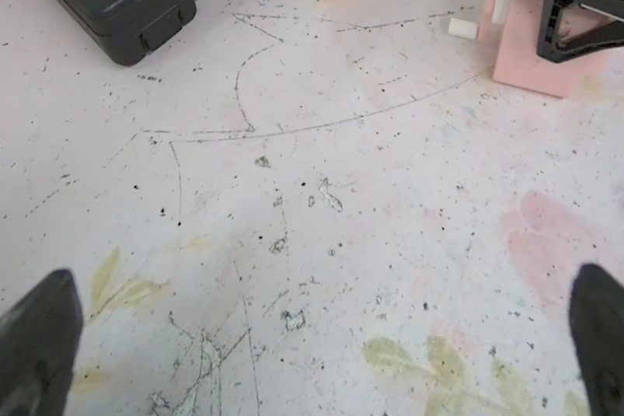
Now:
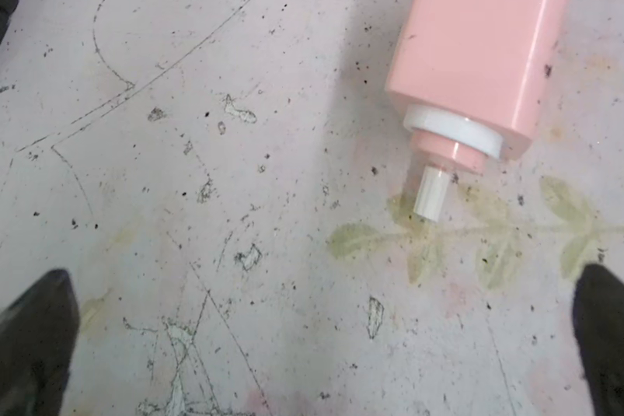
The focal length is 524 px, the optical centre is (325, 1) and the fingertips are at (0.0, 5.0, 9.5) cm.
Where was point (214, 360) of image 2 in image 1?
[231, 391]
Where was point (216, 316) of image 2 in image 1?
[247, 354]
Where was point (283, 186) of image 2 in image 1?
[344, 276]
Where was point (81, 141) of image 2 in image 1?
[195, 150]
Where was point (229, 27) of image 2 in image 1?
[347, 126]
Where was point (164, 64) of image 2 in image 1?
[284, 127]
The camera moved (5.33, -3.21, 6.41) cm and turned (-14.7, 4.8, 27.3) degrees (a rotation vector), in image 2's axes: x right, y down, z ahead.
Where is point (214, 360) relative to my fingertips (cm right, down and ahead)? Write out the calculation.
Match in image 1: (231, 391)
Lens distortion: small
Corrected for the turn = (231, 391) rotated by (14.7, -4.8, -27.3) degrees = (339, 226)
Shift in y = 226 - 360 = -134 px
Pixels from centre = 226 - 1 = 225 px
Depth = (focal length * move down - pixels from centre * move ahead) / shift = (524 * (-3.21) - 225 * 6.41) / (-134) = (-1682.04 - 1442.25) / (-134) = -3124.29 / (-134) = 23.3 cm
Right of the camera: about -4.9 cm
Down from the camera: about 15.0 cm
Offset = (right, down, depth) - fingertips = (-4.9, 15.0, 23.3) - (0.0, 5.0, 9.5) = (-4.9, 10.0, 13.8) cm
Would closing now pinch that exact spot? no
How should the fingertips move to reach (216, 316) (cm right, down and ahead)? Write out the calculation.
Match in image 1: (247, 354)
Lens distortion: small, but non-square pixels can throw off triangulation
Depth: about 24.5 cm
Right of the camera: about -5.1 cm
Down from the camera: about 13.8 cm
Offset = (right, down, depth) - fingertips = (-5.1, 13.8, 24.5) - (0.0, 5.0, 9.5) = (-5.1, 8.8, 15.0) cm
Would closing now pinch that exact spot? no
